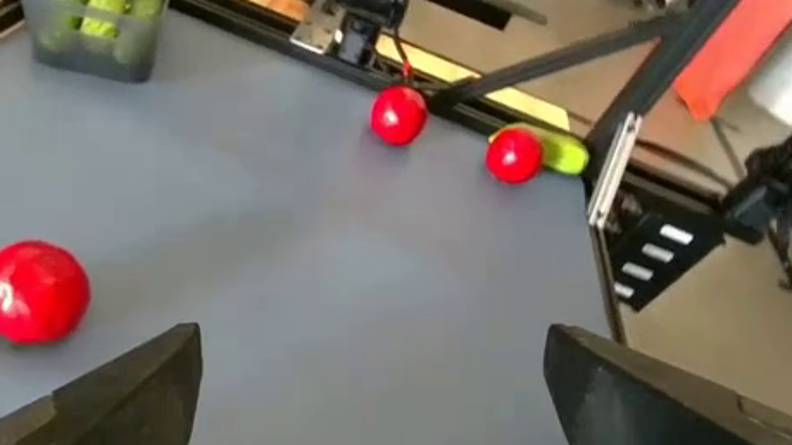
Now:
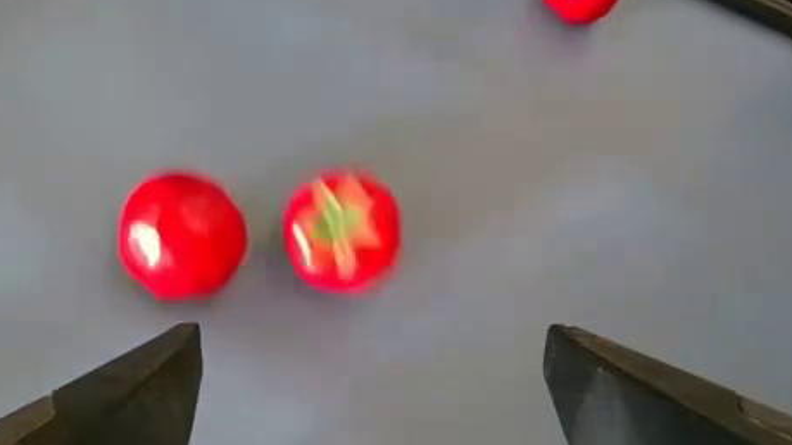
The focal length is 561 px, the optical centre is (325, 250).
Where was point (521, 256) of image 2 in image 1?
[329, 309]
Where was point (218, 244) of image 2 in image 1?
[64, 294]
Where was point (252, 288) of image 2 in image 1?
[99, 341]
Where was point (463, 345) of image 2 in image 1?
[280, 378]
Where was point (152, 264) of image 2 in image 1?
[7, 313]
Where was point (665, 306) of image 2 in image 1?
[446, 342]
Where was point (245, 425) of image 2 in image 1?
out of view
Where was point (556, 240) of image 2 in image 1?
[357, 297]
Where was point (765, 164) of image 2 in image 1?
[521, 240]
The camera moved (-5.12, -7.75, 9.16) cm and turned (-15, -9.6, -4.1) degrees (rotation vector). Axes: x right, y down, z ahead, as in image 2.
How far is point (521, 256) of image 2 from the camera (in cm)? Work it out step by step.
Match in image 1: (329, 309)
Lens distortion: small
With the camera's turn undone = (329, 309) rotated by (15, 9.6, 4.1) degrees = (426, 164)
Disparity in x = 426 - 521 = -95 px
Pixels from centre = 426 - 325 = 101 px
Depth = (focal length * move right - pixels from centre * move ahead) / disparity = (561 * (-5.12) - 101 * 9.16) / (-95) = (-2872.32 - 925.16) / (-95) = -3797.48 / (-95) = 40.0 cm
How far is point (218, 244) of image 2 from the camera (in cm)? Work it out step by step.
Match in image 1: (64, 294)
Lens distortion: small
With the camera's turn undone = (64, 294) rotated by (15, 9.6, 4.1) degrees = (171, 133)
Disparity in y = 133 - 244 = -111 px
Pixels from centre = 133 - 250 = -117 px
Depth = (focal length * move down - pixels from centre * move ahead) / disparity = (561 * (-7.75) - (-117) * 9.16) / (-111) = (-4347.75 - (-1071.72)) / (-111) = -3276.03 / (-111) = 29.5 cm
